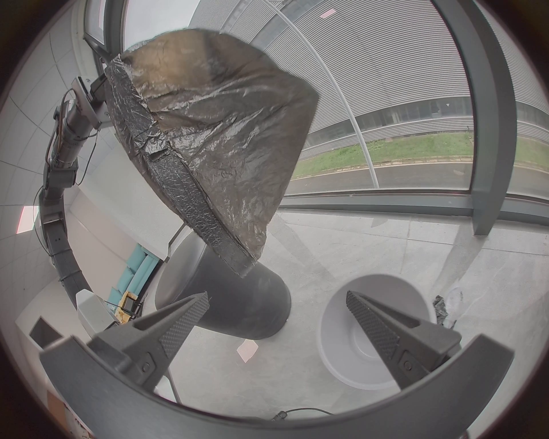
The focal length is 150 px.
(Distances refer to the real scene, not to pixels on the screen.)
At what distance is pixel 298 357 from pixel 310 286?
10.80 inches

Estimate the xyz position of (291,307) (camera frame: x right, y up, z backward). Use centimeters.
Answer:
(7.2, -35.7, -55.9)

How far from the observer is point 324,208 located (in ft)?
2.599

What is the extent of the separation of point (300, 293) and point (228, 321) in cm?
31.8

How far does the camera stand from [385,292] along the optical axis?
27.6 centimetres

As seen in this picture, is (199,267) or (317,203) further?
(317,203)

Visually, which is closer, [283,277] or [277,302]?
[277,302]

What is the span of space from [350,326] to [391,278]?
0.770ft

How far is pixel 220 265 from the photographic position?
13.78 inches

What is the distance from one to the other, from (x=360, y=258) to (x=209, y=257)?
0.519 meters

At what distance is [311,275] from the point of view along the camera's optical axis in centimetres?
60.1

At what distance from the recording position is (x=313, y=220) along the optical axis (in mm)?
803

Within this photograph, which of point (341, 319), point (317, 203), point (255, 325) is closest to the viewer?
point (341, 319)

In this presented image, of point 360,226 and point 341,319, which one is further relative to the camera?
point 360,226

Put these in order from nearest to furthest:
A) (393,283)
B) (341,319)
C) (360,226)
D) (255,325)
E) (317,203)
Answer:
(393,283) < (341,319) < (255,325) < (360,226) < (317,203)

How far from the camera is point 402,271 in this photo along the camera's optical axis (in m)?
0.377

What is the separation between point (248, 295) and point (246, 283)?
0.036m

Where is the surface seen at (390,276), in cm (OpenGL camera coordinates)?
(23.3, -11.2, -23.9)

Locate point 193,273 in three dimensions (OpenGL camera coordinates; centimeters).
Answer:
(-18.3, -12.1, -30.0)

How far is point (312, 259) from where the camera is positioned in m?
0.651

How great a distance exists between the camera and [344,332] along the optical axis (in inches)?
13.08

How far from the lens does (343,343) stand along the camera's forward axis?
297 mm

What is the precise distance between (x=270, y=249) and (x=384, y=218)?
62.1cm
